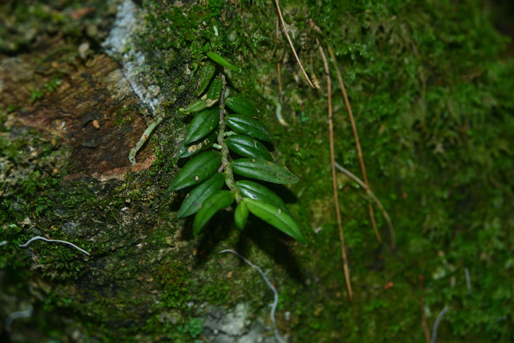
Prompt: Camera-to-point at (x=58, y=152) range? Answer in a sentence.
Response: From the viewpoint of this photo, the point at (x=58, y=152) is 11.2 cm away.

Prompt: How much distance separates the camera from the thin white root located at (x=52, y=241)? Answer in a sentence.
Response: From where the picture was taken, the thin white root located at (x=52, y=241) is about 12.0 cm away.

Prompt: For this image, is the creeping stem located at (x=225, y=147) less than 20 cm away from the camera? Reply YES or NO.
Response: YES.

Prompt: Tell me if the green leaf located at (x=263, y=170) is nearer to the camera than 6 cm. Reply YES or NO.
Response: NO.

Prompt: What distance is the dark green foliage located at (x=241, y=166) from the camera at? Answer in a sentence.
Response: The camera is separated from the dark green foliage located at (x=241, y=166) by 11.5 cm.

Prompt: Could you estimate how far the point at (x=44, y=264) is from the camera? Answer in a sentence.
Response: The point at (x=44, y=264) has a depth from the camera of 12.6 cm.

